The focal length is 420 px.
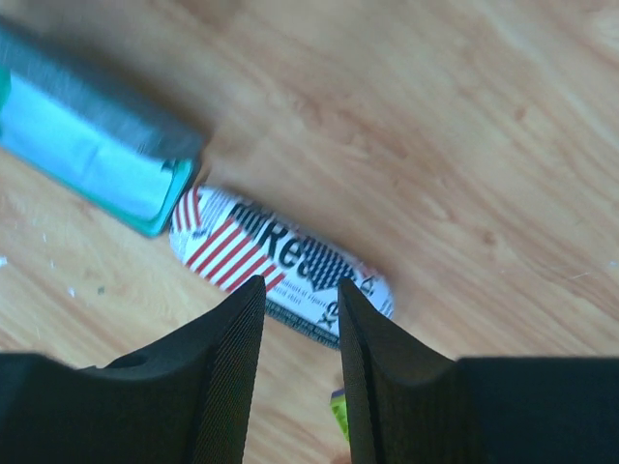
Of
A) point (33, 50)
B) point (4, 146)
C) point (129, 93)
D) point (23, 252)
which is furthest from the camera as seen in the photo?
point (23, 252)

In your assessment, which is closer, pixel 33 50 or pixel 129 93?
pixel 33 50

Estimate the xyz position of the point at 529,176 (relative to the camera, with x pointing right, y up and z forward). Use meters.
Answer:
(0.145, 0.037, 0.270)

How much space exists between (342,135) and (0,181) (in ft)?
0.866

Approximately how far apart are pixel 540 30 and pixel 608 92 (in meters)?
0.058

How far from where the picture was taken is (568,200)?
270mm

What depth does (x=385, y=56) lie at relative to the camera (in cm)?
26.9

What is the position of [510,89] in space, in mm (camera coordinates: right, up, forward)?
(129, 92, 263)

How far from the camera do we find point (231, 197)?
27.0 centimetres

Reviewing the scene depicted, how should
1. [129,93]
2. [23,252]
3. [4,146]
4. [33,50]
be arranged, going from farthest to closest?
1. [23,252]
2. [4,146]
3. [129,93]
4. [33,50]

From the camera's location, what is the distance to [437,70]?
0.266m

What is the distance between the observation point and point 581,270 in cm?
27.7

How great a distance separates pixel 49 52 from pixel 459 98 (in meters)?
0.247

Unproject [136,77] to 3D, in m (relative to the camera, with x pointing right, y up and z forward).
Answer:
(-0.121, 0.108, 0.292)

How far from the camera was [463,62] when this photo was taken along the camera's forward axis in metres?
0.264

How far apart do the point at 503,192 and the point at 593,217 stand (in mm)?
61

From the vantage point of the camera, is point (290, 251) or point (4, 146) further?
point (4, 146)

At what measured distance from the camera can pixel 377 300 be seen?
262 mm

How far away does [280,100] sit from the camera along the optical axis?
0.925 feet

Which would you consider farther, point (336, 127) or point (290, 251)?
point (336, 127)

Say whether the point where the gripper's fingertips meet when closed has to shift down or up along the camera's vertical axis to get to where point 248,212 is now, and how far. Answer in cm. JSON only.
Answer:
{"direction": "up", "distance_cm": 3.1}

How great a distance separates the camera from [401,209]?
11.22 inches

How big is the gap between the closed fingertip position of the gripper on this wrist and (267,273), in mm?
119

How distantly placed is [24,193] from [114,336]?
13.0cm

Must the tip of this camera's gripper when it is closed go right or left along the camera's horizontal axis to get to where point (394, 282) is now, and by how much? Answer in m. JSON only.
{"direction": "right", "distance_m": 0.064}

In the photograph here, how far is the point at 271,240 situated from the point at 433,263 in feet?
0.378

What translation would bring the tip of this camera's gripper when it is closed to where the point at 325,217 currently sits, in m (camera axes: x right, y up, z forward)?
(0.015, 0.029, 0.143)
